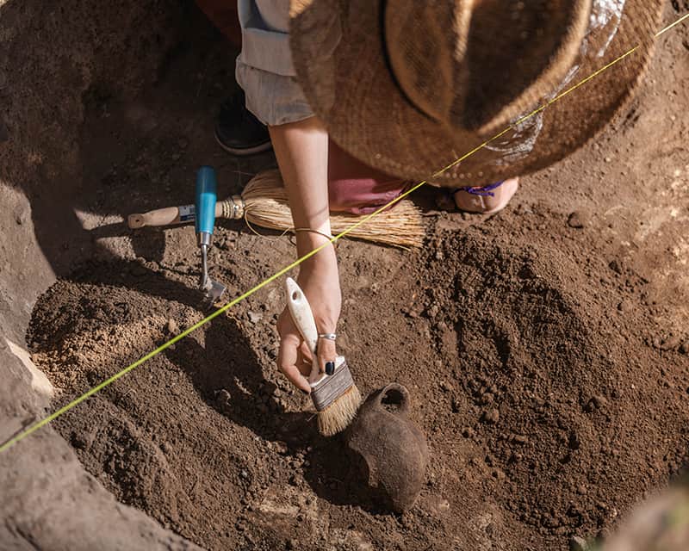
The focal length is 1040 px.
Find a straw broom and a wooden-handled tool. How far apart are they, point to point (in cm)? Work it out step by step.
Straw broom: at (277, 213), depth ≈ 141.4 cm
Wooden-handled tool: at (323, 386), depth ≈ 122.5 cm
Offset across the image ≈ 22.3 cm
Depth offset = 141.4 − 122.5 = 18.9 cm
Total distance = √(offset across the image² + depth offset²) = √(22.3² + 18.9²) = 29.2 cm
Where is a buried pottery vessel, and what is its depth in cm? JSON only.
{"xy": [389, 447], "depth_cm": 118.8}
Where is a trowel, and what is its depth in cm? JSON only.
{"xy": [207, 230], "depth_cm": 134.4}
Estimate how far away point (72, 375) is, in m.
1.230
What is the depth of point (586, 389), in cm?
125.3
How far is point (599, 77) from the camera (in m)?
1.115
